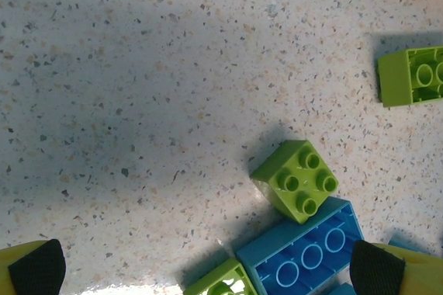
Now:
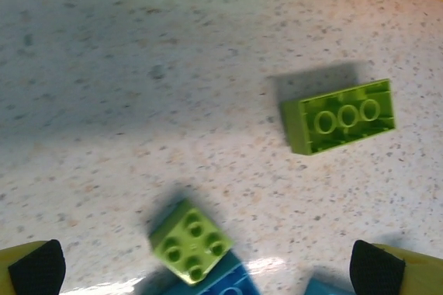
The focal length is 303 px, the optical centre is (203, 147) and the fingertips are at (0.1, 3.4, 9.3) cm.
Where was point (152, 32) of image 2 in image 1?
out of view
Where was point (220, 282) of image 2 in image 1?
[325, 223]
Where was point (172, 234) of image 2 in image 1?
[287, 164]
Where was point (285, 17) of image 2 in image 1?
out of view
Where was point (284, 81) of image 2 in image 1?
[378, 39]
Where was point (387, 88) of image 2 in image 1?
out of view
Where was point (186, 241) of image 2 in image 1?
[300, 174]
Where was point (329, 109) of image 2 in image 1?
[428, 63]
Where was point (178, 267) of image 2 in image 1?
[289, 200]
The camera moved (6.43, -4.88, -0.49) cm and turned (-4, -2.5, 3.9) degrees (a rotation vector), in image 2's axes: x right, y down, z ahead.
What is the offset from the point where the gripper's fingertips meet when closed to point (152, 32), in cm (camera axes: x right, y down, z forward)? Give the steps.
Match in image 1: out of view, so can't triangulate
Depth by eye ≈ 16.1 cm
Right of the camera = (x − centre x) × depth ÷ focal length = (152 − 203) × 16.1 ÷ 303 = -2.7 cm
Down from the camera = (y − centre y) × depth ÷ focal length = (32 − 147) × 16.1 ÷ 303 = -6.1 cm
Offset = (right, down, depth) − fingertips = (-2.7, -6.1, 16.1) − (0.1, 3.4, 9.3) = (-2.8, -9.5, 6.8) cm
Is that point where the fingertips would close? no
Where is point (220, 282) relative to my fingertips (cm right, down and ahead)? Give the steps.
Match in image 1: (325, 223)
Lens distortion: small
Corrected for the turn = (325, 223) rotated by (4, 2.5, -3.9) degrees = (343, 193)
Disparity in x = 343 − 220 = 123 px
Pixels from centre = 343 − 203 = 140 px
Depth = (focal length × move right − pixels from centre × move ahead) ÷ disparity = (303 × 6.43 − 140 × (-0.49)) ÷ 123 = (1948.29 − (-68.6)) ÷ 123 = 2016.89 ÷ 123 = 16.4 cm
Right of the camera = (x − centre x) × depth ÷ focal length = (220 − 203) × 16.4 ÷ 303 = 0.9 cm
Down from the camera = (y − centre y) × depth ÷ focal length = (282 − 147) × 16.4 ÷ 303 = 7.3 cm
Offset = (right, down, depth) − fingertips = (0.9, 7.3, 16.4) − (0.1, 3.4, 9.3) = (0.8, 3.9, 7.1) cm
Is that point where the fingertips would close? no
